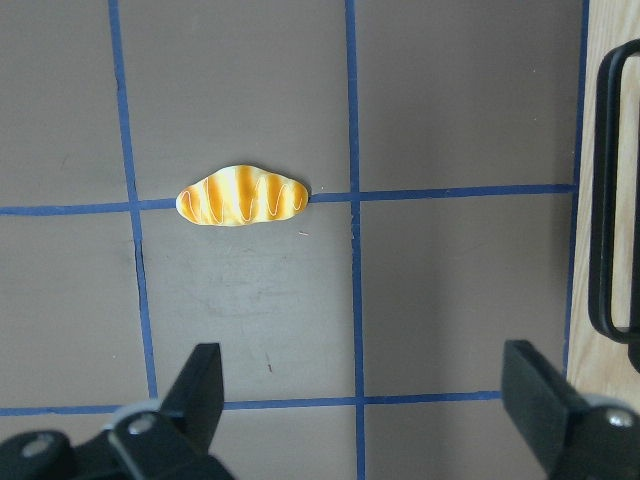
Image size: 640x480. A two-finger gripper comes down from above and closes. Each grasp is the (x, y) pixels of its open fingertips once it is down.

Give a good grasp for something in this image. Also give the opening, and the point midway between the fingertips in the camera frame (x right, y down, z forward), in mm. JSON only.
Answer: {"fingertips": [[241, 155], [247, 232]], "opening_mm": 83, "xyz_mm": [-89, -47, 500]}

